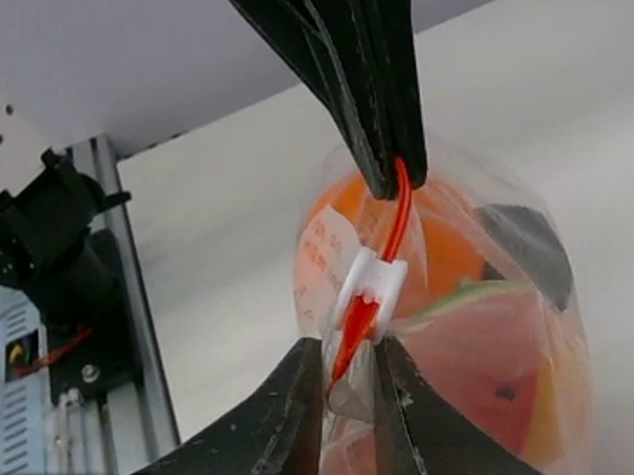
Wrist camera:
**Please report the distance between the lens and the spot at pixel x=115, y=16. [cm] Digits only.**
77.1

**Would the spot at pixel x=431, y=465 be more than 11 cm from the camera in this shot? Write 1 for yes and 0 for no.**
0

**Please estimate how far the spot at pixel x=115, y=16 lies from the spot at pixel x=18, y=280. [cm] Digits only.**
37.7

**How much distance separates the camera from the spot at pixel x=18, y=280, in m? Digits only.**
0.513

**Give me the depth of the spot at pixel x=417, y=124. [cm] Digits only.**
16.0

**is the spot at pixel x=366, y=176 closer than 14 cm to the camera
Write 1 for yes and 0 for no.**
0

